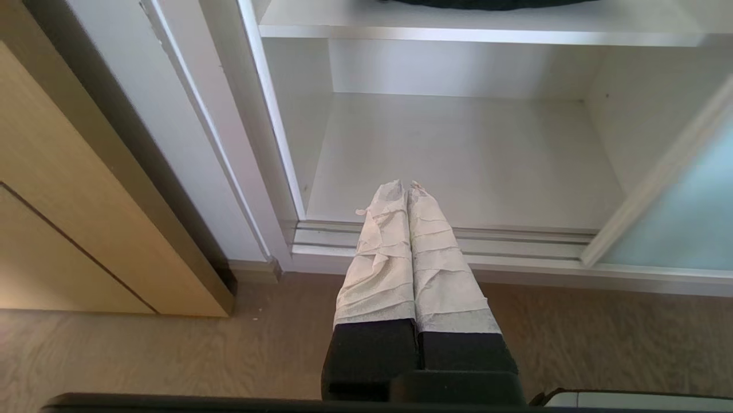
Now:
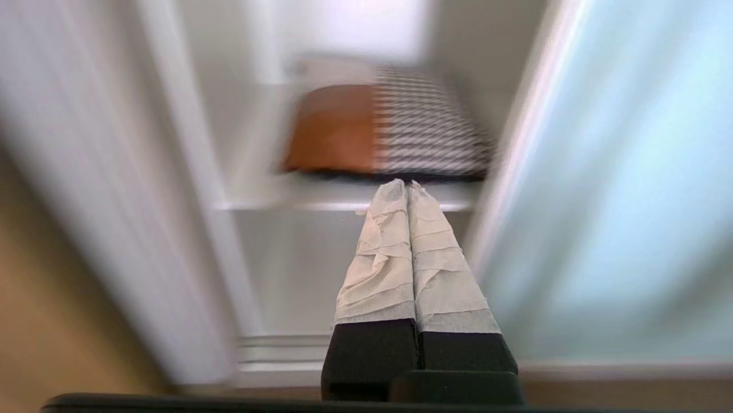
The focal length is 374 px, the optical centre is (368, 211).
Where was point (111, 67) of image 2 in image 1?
out of view
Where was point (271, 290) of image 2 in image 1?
[324, 175]
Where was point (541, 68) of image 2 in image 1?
out of view
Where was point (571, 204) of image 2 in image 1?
out of view
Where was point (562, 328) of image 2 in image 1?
[682, 226]
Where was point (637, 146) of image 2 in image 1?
out of view
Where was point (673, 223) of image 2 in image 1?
out of view
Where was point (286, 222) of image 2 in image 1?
[342, 107]
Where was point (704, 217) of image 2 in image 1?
out of view
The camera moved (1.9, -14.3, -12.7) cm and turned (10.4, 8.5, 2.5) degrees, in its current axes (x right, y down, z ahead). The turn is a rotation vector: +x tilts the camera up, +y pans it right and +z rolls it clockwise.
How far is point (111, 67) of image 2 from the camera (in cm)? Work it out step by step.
Same point in image 1: out of view, so can't triangulate
Depth by eye ~ 38.8 cm
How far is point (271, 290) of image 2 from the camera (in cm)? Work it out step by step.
Same point in image 1: (324, 175)
Lens distortion: small
Without the rotation = (324, 175) rotated by (-10.4, -8.5, -2.5) degrees = (266, 246)
Shift in y = 246 - 290 = -44 px
Pixels from centre = 246 - 211 = 35 px
Depth = (focal length * move down - pixels from centre * move ahead) / shift = (374 * (-14.3) - 35 * (-12.7)) / (-44) = (-5348.2 - (-444.5)) / (-44) = -4903.7 / (-44) = 111.4 cm
